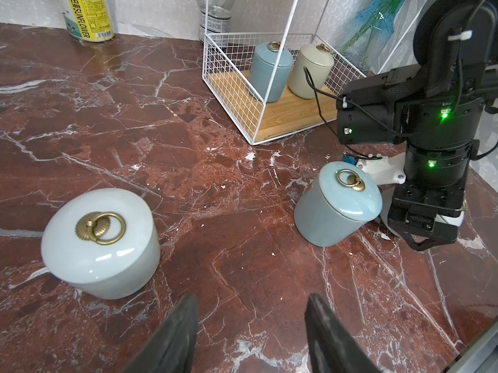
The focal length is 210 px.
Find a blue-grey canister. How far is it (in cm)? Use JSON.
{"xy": [341, 202], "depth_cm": 23.0}
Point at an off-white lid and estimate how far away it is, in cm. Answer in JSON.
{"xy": [82, 262], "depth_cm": 14.6}
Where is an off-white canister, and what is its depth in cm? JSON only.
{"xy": [316, 58], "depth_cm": 41.5}
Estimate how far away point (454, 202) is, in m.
0.236
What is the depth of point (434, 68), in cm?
17.6
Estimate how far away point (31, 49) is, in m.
0.367
